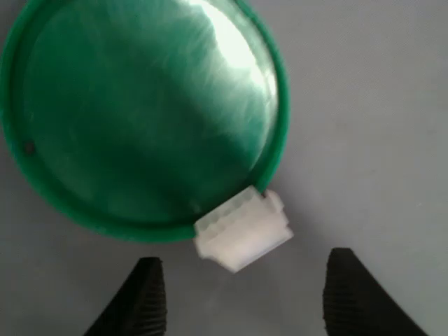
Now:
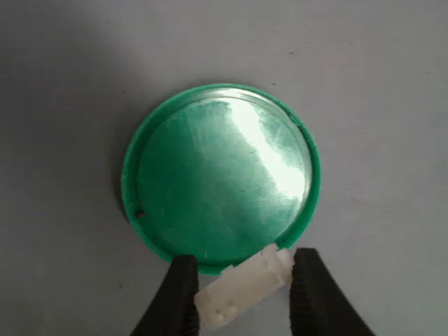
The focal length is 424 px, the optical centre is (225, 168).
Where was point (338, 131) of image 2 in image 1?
[315, 22]
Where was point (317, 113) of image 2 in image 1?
out of view
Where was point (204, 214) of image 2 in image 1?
[128, 159]
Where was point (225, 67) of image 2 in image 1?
out of view
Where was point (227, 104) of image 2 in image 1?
out of view
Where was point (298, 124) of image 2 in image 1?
[251, 16]
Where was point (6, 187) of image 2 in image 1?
out of view
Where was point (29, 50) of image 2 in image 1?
out of view
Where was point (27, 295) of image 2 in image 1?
out of view
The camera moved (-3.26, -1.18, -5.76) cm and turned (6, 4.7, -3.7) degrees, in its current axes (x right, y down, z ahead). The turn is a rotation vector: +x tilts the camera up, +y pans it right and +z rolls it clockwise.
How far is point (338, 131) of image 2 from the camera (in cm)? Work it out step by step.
Match in image 1: (315, 22)
Lens distortion: small
With the camera's turn undone = (315, 22) rotated by (-6, -4.7, 3.7) degrees = (285, 76)
Disparity in y = 76 − 131 = -55 px
Pixels from centre = 76 − 168 = -92 px
Depth = (focal length × move down − pixels from centre × move ahead) / disparity = (424 × (-1.18) − (-92) × (-5.76)) / (-55) = (-500.32 − 529.92) / (-55) = -1030.24 / (-55) = 18.7 cm
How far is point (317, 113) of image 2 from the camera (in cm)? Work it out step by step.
Match in image 1: out of view, so can't triangulate
Depth by eye ≈ 19.1 cm
